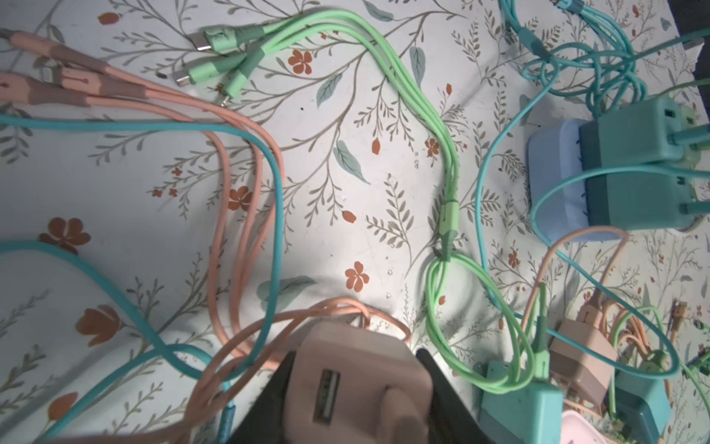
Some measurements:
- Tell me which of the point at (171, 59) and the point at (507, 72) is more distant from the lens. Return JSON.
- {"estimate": "point at (507, 72)"}
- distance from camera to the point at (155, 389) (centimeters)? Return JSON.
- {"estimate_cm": 12}
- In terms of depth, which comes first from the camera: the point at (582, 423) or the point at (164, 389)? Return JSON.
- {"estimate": "point at (164, 389)"}
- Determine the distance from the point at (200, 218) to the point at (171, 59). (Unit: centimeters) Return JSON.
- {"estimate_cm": 8}
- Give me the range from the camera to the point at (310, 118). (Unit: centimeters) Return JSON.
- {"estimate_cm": 16}
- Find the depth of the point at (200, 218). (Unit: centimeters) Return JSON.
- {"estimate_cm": 13}
